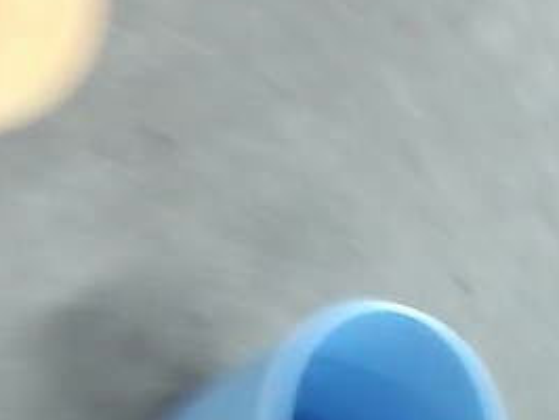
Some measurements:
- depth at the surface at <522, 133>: 0.52 meters
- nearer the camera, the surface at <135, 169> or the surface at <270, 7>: the surface at <135, 169>
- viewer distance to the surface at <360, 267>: 0.44 meters
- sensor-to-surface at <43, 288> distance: 0.35 meters
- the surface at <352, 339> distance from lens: 0.31 meters
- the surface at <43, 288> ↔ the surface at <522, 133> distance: 0.28 meters
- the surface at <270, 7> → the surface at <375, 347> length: 0.20 meters
